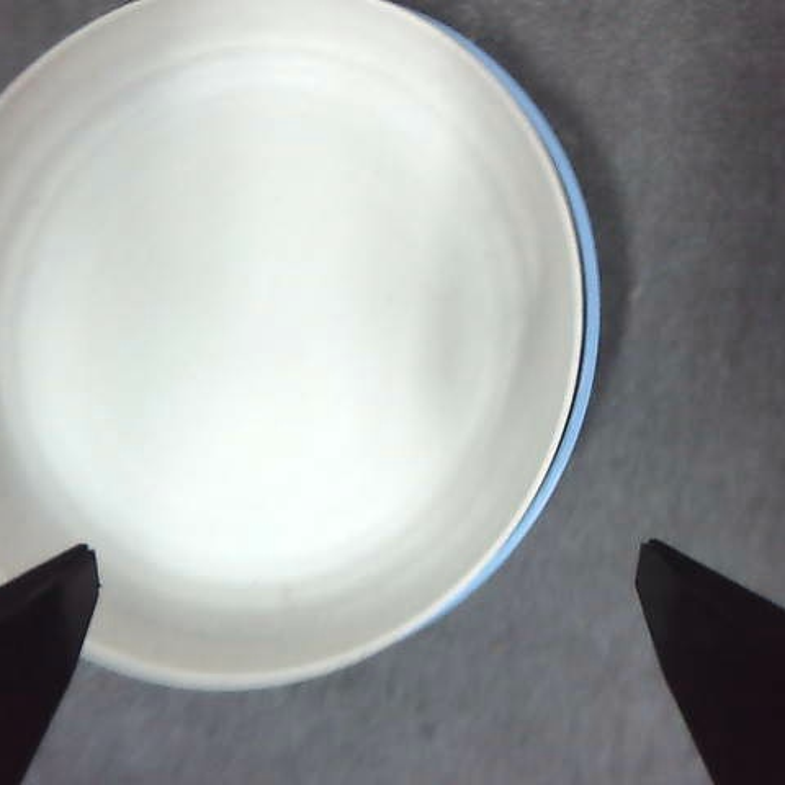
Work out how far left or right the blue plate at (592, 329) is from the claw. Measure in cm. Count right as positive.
+6
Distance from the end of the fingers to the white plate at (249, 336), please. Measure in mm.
140
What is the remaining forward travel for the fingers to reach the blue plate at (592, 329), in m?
0.09
